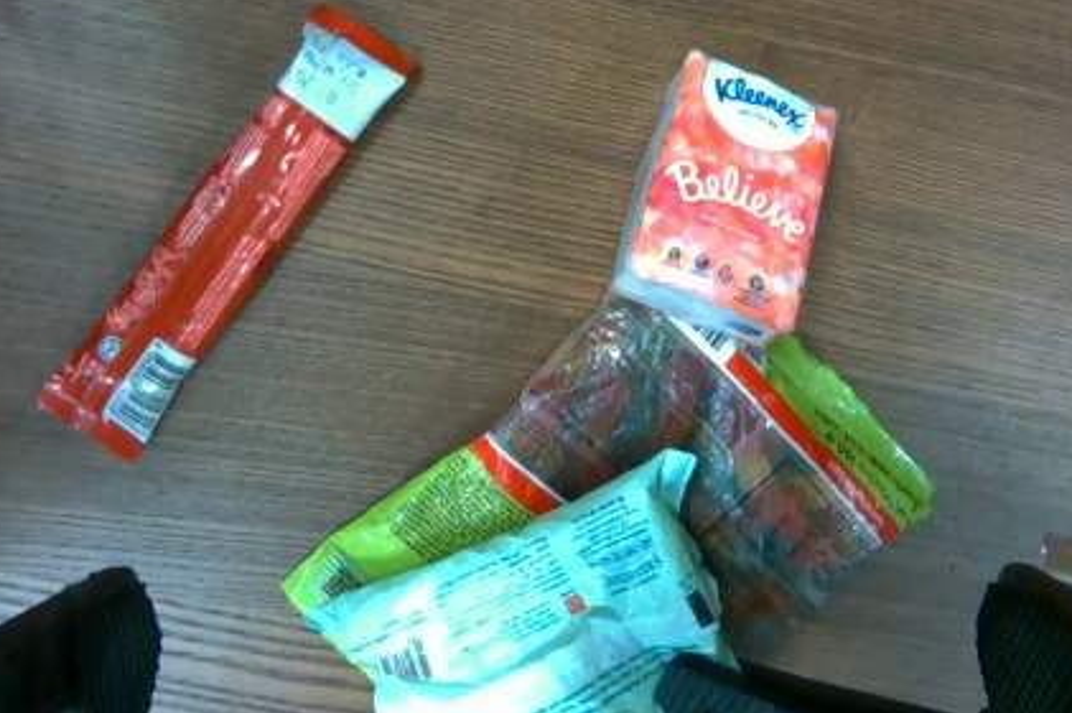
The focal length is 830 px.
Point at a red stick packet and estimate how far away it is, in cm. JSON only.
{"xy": [108, 390], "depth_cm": 25.1}
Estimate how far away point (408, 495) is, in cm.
26.2
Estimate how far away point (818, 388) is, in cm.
27.8
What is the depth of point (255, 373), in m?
0.26
